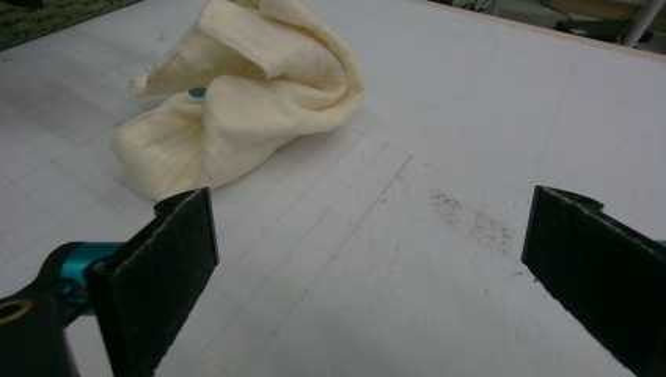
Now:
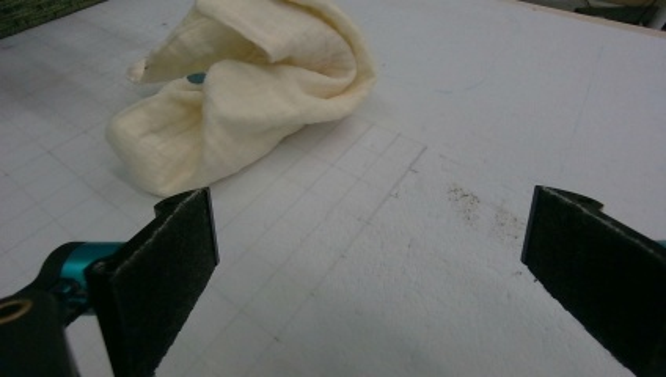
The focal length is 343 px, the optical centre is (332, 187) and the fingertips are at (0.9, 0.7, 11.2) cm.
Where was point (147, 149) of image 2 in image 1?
[151, 159]
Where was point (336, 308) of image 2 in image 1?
[329, 305]
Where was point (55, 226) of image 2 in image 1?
[62, 232]
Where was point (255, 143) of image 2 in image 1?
[252, 153]
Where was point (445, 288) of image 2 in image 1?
[428, 285]
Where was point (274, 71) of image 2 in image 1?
[270, 86]
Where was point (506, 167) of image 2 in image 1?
[485, 174]
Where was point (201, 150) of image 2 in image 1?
[202, 159]
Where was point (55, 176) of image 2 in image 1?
[60, 184]
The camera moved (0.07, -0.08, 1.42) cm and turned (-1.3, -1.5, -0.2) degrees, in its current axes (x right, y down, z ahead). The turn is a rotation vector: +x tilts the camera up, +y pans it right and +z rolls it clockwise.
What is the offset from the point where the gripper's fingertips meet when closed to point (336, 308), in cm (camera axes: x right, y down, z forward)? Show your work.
In image 1: (329, 305)
Lens distortion: small
Without the rotation = (329, 305) rotated by (1.3, 1.5, 0.2) degrees = (338, 296)
Disparity in y = 296 - 308 = -12 px
Pixels from centre = 296 - 187 = 109 px
Depth = (focal length · move down - pixels from centre · move ahead) / disparity = (343 · (-0.08) - 109 · 1.42) / (-12) = (-27.44 - 154.78) / (-12) = -182.22 / (-12) = 15.2 cm
Right of the camera = (x - centre x) · depth / focal length = (336 - 332) · 15.2 / 343 = 0.2 cm
Down from the camera = (y - centre y) · depth / focal length = (308 - 187) · 15.2 / 343 = 5.4 cm
Offset = (right, down, depth) - fingertips = (0.2, 5.4, 15.2) - (0.9, 0.7, 11.2) = (-0.7, 4.7, 4.0) cm
Between the fingers? no
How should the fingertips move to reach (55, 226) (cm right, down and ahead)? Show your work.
In image 1: (62, 232)
Lens distortion: small
Without the rotation = (62, 232) rotated by (1.3, 1.5, 0.2) degrees = (77, 222)
Disparity in x = 77 - 55 = 22 px
Pixels from centre = 77 - 332 = -255 px
Depth = (focal length · move right - pixels from centre · move ahead) / disparity = (343 · 0.07 - (-255) · 1.42) / 22 = (24.01 - (-362.1)) / 22 = 386.11 / 22 = 17.6 cm
Right of the camera ≈ -14.4 cm
Down from the camera ≈ 2.0 cm
Offset = (right, down, depth) - fingertips = (-14.4, 2.0, 17.6) - (0.9, 0.7, 11.2) = (-15.3, 1.3, 6.4) cm
Between the fingers? no
